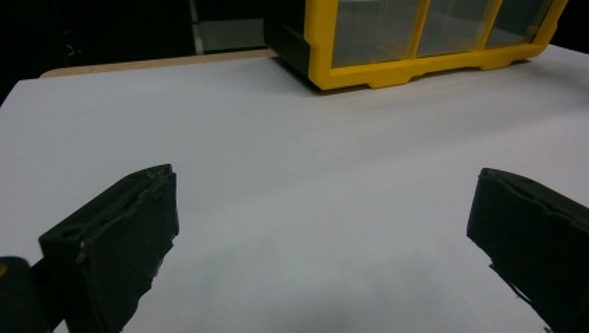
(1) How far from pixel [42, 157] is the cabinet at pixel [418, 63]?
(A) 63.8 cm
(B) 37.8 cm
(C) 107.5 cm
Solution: B
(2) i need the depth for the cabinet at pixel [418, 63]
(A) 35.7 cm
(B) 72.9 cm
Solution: A
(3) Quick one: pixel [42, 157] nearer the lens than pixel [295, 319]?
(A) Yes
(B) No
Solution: B
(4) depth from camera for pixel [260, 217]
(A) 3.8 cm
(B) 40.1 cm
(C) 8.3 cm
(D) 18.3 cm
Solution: D
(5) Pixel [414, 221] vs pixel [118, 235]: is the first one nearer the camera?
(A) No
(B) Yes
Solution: A
